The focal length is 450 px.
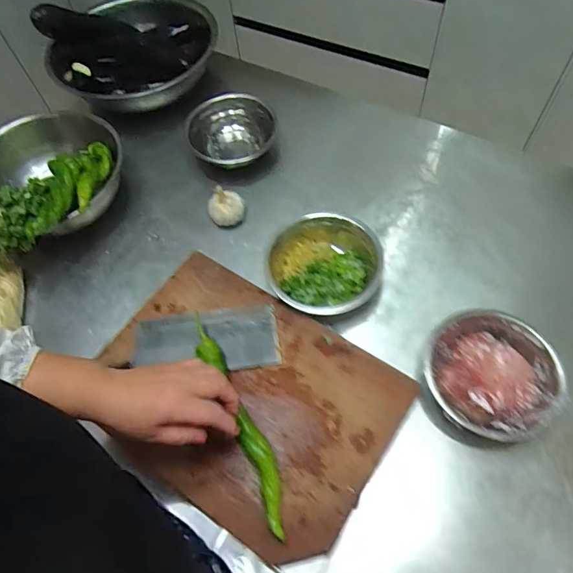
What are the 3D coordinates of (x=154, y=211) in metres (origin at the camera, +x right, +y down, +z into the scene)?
(-0.234, -0.132, 0.803)

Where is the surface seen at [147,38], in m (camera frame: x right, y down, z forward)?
(-0.294, -0.525, 0.954)

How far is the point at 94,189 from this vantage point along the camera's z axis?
746 millimetres

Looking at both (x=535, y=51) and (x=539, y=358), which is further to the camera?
(x=535, y=51)

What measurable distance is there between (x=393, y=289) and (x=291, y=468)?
0.31m

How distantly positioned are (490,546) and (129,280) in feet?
2.04

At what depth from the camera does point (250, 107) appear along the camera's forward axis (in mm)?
830

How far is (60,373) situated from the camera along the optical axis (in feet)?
1.46

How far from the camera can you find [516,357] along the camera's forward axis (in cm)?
57.2

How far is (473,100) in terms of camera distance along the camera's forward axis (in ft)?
5.06

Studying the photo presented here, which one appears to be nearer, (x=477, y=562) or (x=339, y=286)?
(x=477, y=562)

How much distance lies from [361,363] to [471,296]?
21.3 centimetres

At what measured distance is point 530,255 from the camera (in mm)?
714

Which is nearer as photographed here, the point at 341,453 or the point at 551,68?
the point at 341,453

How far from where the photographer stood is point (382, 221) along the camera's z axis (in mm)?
743

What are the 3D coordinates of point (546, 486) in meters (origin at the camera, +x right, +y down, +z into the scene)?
(0.313, 0.241, 0.541)

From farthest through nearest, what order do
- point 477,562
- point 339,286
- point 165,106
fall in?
point 165,106
point 339,286
point 477,562

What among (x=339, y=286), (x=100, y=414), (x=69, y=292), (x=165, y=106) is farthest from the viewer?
(x=165, y=106)

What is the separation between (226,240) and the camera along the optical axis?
755 mm

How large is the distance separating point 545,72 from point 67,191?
55.82 inches

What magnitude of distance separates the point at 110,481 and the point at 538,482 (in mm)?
484

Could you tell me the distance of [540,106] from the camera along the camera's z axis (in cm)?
147.1

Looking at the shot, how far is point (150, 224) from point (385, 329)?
0.44 meters
